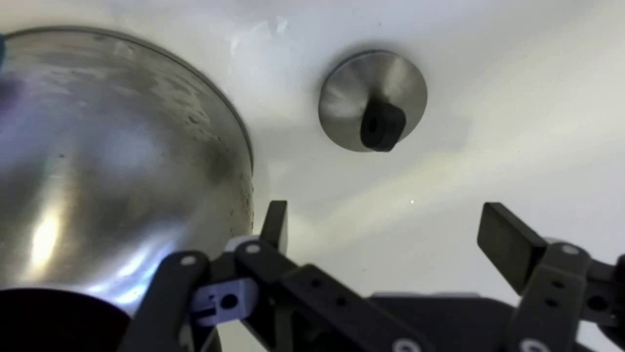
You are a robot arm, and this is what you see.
Give the depth of the lid located at x=348, y=99 relative to the camera. Roughly is fine. 0.24 m
how far away is the point at x=515, y=246 from the camera in this shot
Roughly is fine. 0.13 m
Looking at this photo, what's the depth of the point at x=141, y=38? Roughly is fine. 0.21 m
Say which is more distant from the camera: the point at x=525, y=274 or the point at x=376, y=312. the point at x=525, y=274
Give me the range from the camera to the point at x=79, y=121. Roughly is fine. 0.16 m
